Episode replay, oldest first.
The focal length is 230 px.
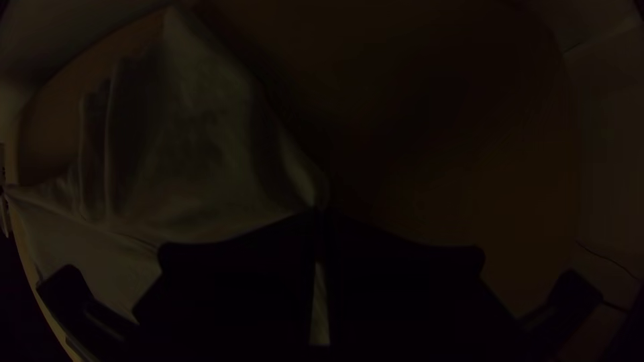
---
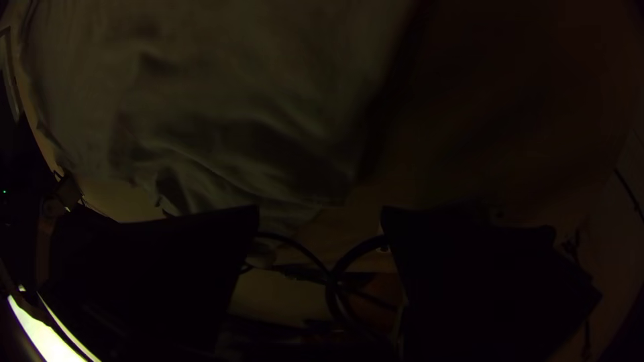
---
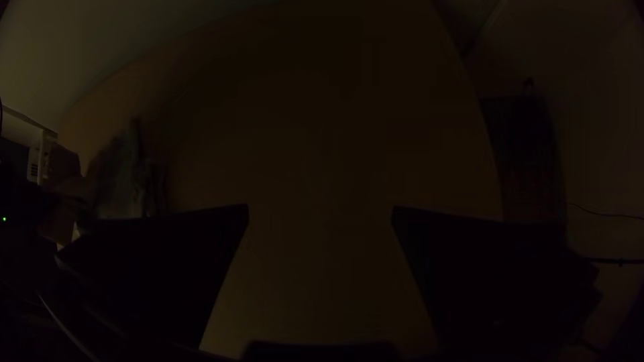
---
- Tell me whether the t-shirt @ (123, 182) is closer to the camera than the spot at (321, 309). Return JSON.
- {"value": false}
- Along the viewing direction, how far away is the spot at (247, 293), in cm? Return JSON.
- {"value_cm": 26.5}
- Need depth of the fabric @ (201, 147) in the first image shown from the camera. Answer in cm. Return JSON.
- {"value_cm": 11.4}
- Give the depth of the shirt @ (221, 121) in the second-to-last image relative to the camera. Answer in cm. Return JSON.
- {"value_cm": 13.0}
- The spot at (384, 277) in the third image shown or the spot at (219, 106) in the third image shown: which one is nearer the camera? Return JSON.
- {"value": "spot at (384, 277) in the third image shown"}
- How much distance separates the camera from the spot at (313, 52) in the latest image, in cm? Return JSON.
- {"value_cm": 33.0}
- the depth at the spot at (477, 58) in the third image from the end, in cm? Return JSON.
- {"value_cm": 13.5}
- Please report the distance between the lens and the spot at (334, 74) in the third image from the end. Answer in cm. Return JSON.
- {"value_cm": 13.1}
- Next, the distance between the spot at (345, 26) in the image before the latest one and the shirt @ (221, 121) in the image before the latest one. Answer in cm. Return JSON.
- {"value_cm": 9.0}
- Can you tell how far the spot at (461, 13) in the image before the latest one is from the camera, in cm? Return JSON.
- {"value_cm": 7.5}
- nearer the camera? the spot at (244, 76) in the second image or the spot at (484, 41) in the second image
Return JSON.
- {"value": "spot at (484, 41) in the second image"}
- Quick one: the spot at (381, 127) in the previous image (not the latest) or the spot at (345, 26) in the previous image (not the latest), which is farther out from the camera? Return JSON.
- {"value": "spot at (381, 127) in the previous image (not the latest)"}
